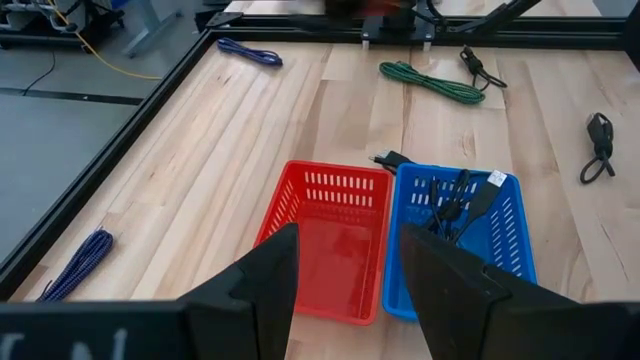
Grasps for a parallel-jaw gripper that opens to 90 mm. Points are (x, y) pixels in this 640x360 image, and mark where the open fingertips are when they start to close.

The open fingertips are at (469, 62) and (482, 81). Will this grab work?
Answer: No

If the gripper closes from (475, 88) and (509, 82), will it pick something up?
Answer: No

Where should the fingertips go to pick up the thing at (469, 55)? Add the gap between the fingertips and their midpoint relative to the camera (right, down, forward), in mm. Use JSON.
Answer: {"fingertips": [[458, 74], [491, 68]], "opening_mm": 54, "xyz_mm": [240, -175, 507]}

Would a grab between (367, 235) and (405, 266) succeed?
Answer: Yes

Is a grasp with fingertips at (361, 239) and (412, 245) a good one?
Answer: Yes

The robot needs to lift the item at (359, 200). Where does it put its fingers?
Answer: [[359, 232], [415, 243]]

